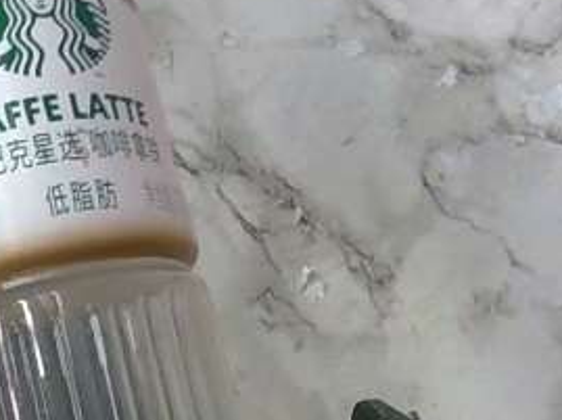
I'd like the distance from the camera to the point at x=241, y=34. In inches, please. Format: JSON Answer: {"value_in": 14.4}
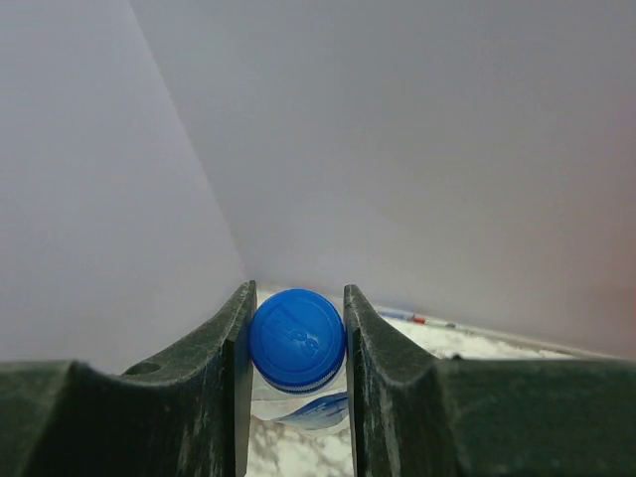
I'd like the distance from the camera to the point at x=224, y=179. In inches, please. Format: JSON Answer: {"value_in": 40.3}
